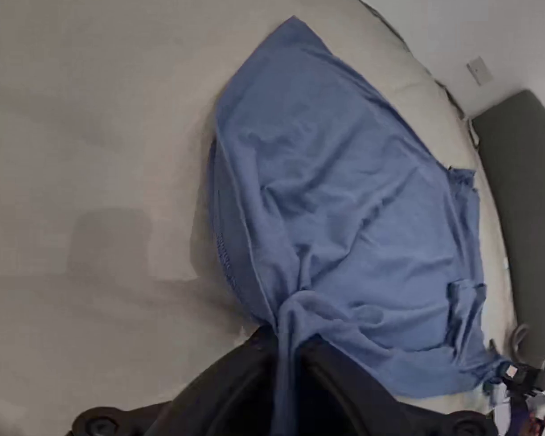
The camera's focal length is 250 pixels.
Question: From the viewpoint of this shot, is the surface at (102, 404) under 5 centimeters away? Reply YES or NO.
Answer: NO

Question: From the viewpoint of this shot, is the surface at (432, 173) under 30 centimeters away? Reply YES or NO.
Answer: NO

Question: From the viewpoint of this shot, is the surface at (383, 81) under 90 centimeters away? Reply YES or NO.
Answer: YES

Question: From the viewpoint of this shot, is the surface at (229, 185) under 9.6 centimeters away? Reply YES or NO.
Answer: NO

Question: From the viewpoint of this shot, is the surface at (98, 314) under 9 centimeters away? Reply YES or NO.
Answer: NO

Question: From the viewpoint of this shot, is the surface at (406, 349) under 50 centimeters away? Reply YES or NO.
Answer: YES

